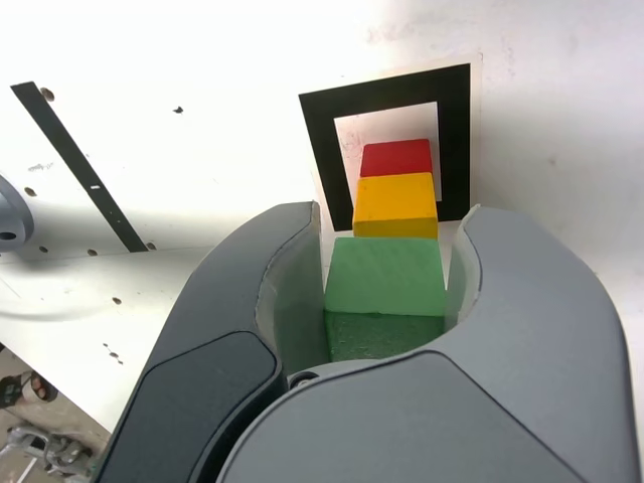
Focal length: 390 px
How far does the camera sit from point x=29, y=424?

Estimated at 281 cm.

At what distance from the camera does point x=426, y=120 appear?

23 cm, roughly.

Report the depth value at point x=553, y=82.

21 cm or so.

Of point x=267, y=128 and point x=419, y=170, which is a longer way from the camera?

I'd go with point x=267, y=128.

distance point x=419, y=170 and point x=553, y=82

~9 cm

